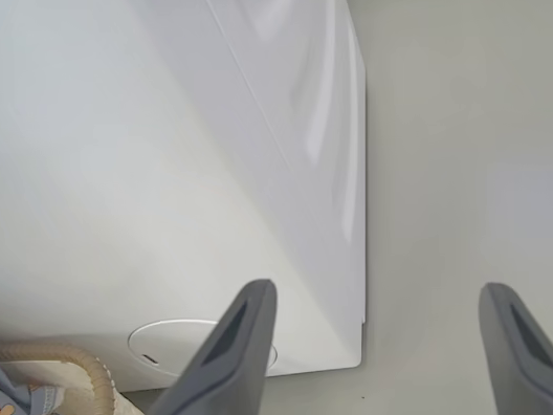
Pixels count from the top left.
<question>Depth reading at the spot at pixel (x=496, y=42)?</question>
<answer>22in</answer>
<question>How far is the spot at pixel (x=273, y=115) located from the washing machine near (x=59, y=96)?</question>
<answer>4in</answer>
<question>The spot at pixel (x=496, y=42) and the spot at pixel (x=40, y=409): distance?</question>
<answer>22in</answer>
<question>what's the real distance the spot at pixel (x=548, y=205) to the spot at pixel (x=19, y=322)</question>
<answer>16in</answer>
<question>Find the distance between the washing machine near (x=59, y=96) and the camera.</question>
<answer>8in</answer>
